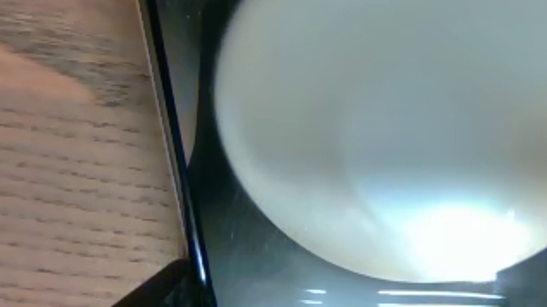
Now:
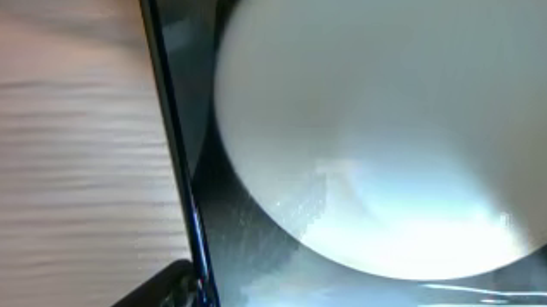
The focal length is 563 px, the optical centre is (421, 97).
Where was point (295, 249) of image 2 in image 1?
moved
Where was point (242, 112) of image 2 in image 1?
moved
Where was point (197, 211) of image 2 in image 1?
on the gripper
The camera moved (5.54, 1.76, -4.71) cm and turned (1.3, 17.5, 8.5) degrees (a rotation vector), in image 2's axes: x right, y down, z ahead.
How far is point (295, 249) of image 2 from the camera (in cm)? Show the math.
Same point in image 1: it moved, so can't triangulate
Depth by eye ≈ 8.9 cm
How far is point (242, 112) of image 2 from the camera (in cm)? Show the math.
Same point in image 1: it moved, so can't triangulate
Depth by eye ≈ 7.8 cm
